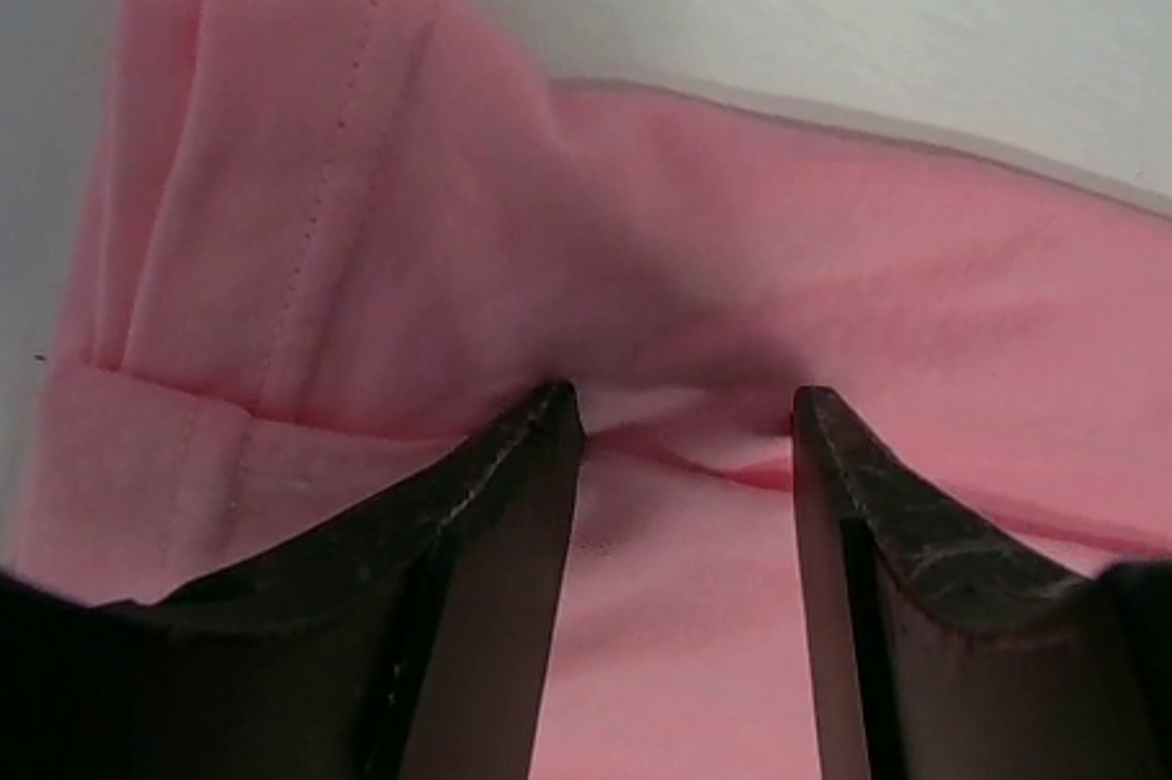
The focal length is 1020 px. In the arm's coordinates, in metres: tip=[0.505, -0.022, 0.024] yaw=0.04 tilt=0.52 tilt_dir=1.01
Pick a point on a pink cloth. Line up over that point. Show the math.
Pink cloth: pixel (359, 230)
Spot straight below the gripper: (672, 396)
Offset right in the picture: about -0.040 m
Offset up in the picture: about 0.033 m
Picture right, in the arm's axes = (cos(yaw), sin(yaw)) = (cos(0.04), sin(0.04)) = (0.999, 0.040)
Picture up, in the arm's axes = (-sin(yaw), cos(yaw)) = (-0.040, 0.999)
Move = offset right * picture right + offset up * picture up = -0.040 * (0.999, 0.040) + 0.033 * (-0.040, 0.999) = (-0.041, 0.031) m
New position = tip + move = (0.505, -0.022) + (-0.041, 0.031) = (0.464, 0.009) m
Length of the move = sqrt((-0.041)^2 + 0.031^2) = 0.051 m
Already lined up (within 0.02 m)? 0.051 >= 0.02, so no
